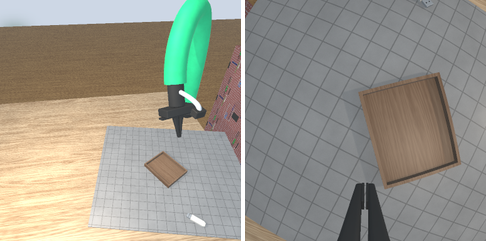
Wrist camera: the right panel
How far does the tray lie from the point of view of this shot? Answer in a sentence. It's 23.6 cm away.
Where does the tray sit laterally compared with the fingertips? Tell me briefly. For the tray: 5.1 cm to the right.
